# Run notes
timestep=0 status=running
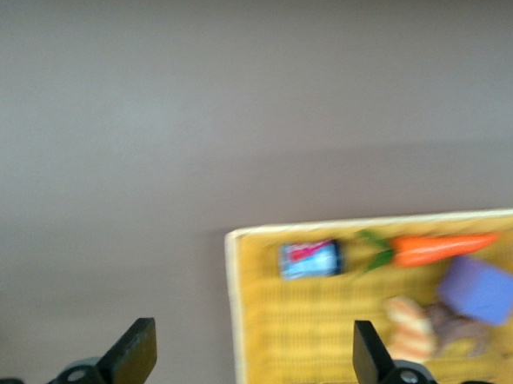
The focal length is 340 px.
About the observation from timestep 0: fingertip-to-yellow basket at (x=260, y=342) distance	13.1 inches
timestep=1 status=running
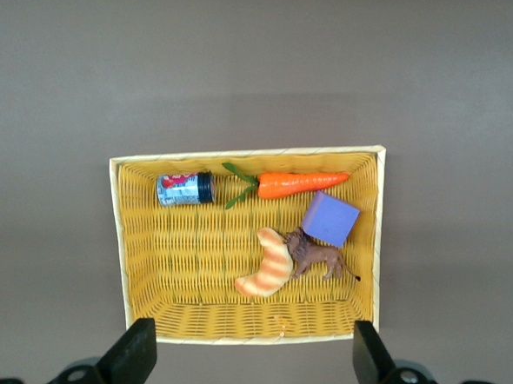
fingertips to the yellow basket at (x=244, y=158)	13.3 inches
